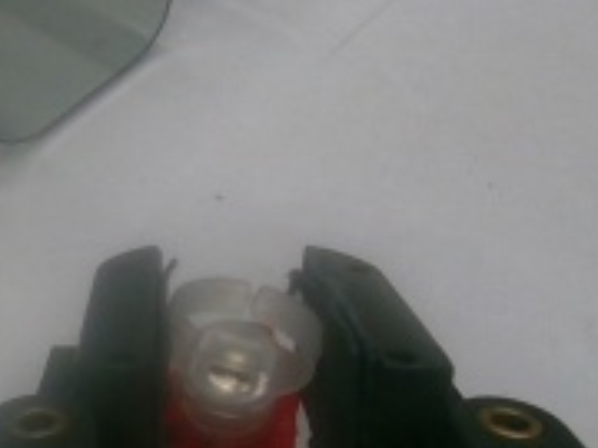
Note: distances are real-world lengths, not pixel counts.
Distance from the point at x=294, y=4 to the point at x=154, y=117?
Approximately 5.4 cm
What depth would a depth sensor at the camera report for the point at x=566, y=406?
Approximately 12.9 cm
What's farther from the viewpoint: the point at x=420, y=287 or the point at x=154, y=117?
The point at x=154, y=117
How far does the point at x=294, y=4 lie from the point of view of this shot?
Approximately 19.4 cm
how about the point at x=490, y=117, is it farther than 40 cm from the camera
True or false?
False
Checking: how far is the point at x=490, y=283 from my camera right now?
Approximately 14.3 cm
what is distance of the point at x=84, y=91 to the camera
Approximately 16.5 cm
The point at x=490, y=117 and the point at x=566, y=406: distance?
Approximately 7.0 cm
